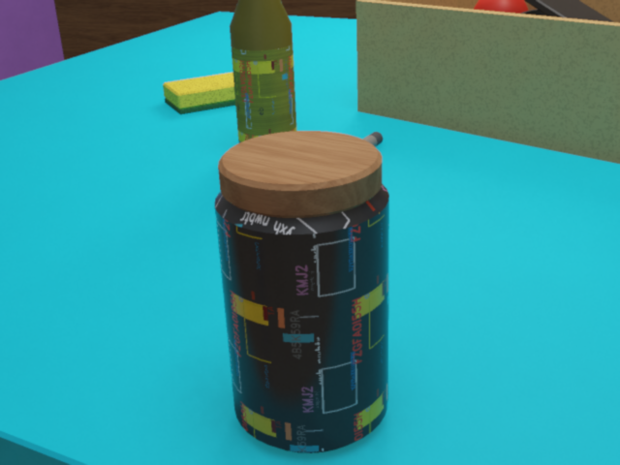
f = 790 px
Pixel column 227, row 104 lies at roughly 0.914 m from the camera.
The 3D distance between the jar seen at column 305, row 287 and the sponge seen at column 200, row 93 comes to 0.602 m.
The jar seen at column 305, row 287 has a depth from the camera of 0.333 m.
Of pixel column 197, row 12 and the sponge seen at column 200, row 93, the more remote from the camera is pixel column 197, row 12.
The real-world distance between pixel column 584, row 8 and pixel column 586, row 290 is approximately 0.380 m.
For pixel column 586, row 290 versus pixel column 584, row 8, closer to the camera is pixel column 586, row 290.
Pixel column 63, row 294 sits 0.529 m from the camera.
